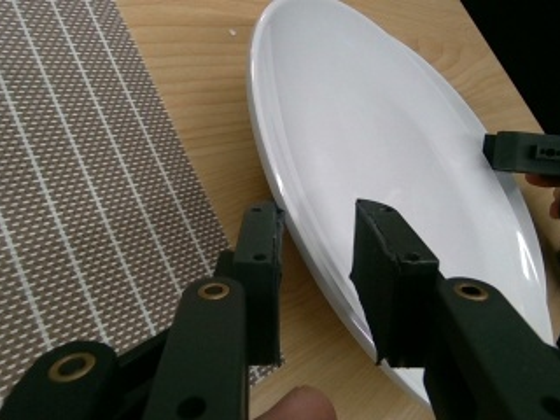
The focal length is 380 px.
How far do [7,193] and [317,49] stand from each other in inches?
5.52

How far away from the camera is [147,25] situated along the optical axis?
6.44 inches

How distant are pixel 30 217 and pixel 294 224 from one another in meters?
0.075

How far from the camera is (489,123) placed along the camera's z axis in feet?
1.179

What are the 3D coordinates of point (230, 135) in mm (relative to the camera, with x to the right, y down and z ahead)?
(-22, -32, 165)

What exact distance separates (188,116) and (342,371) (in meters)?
0.120

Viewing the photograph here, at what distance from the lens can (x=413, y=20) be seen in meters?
0.355

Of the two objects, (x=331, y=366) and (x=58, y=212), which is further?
(x=331, y=366)

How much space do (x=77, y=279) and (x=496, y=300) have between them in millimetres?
105

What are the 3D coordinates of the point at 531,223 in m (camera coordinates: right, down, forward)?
(0.159, 0.008, 0.237)

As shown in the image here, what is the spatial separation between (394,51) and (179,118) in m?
0.143

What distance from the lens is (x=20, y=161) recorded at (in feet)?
0.369

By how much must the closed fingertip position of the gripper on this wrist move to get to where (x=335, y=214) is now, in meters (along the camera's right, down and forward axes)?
(0.009, -0.006, 0.028)

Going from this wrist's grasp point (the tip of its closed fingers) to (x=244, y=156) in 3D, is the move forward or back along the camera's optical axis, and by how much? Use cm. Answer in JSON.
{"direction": "forward", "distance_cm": 5.1}

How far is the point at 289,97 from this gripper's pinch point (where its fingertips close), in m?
0.069

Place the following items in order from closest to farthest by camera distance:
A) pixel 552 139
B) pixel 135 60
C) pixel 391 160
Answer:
pixel 135 60 < pixel 391 160 < pixel 552 139

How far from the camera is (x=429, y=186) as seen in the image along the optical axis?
212 millimetres

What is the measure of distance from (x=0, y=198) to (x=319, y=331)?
116 mm

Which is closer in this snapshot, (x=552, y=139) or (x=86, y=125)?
(x=86, y=125)

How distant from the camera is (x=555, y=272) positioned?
1.015 ft

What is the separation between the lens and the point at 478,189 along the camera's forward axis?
23.4 centimetres

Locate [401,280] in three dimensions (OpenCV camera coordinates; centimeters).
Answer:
(2.3, 1.3, 7.1)

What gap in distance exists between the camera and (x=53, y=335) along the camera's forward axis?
100 mm

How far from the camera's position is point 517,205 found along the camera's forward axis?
24.0cm

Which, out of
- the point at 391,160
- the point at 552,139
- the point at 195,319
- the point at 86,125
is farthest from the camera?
the point at 552,139

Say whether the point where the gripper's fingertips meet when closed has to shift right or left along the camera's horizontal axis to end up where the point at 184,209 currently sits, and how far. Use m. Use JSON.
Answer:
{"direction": "left", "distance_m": 0.045}

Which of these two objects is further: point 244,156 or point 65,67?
point 244,156
